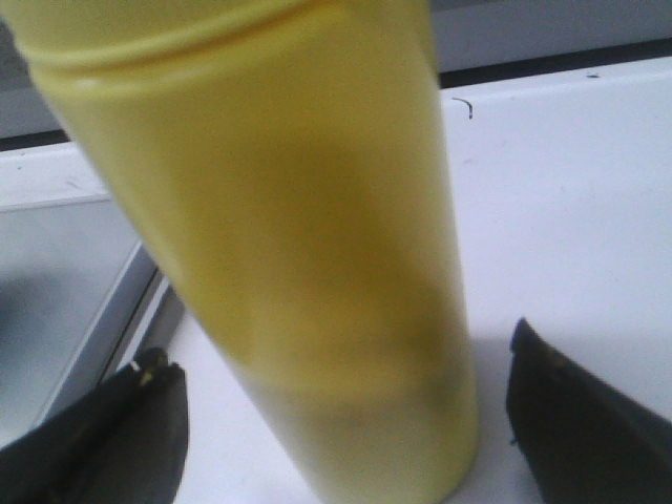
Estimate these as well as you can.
Q: Looking at this photo, what's the depth of the bottle?
A: about 6.6 centimetres
Q: Check: the bottle lies to the left of the end effector?
A: yes
